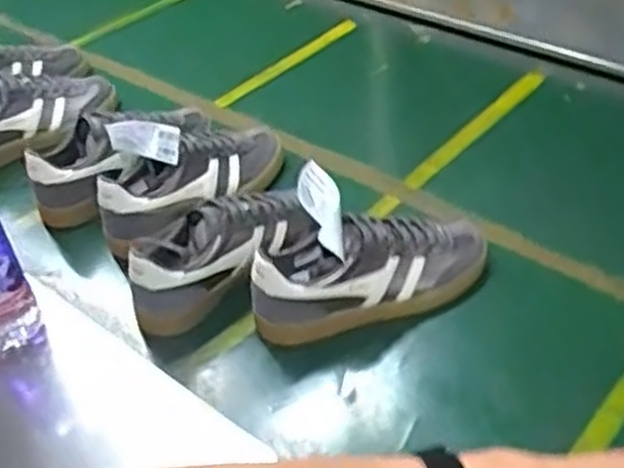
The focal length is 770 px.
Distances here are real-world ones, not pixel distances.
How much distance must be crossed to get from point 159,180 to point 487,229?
14.96 inches

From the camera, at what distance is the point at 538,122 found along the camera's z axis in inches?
41.30

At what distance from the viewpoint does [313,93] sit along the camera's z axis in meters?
1.24

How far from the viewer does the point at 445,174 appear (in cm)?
100.2

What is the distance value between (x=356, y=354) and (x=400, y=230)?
0.14m

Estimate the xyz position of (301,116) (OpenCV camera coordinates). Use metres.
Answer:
(-0.014, -0.188, 1.251)

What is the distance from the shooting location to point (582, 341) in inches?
30.72

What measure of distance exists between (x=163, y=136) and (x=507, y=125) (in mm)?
467

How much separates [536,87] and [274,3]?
0.51 meters

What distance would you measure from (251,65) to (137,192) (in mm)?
568

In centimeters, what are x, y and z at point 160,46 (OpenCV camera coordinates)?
(-26.2, -32.6, 137.7)

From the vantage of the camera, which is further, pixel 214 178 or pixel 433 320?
pixel 214 178

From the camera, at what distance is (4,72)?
1068 millimetres

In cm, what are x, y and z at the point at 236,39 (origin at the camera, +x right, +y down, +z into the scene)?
(-13.1, -34.3, 138.8)

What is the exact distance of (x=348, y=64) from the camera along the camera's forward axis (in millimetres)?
1233

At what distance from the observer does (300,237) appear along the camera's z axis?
2.852 feet

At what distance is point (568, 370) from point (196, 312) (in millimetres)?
392

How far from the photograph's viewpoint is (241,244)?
32.41 inches

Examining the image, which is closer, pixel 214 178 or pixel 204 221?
pixel 204 221

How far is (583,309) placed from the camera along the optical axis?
792 mm

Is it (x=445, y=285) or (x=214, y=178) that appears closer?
(x=445, y=285)
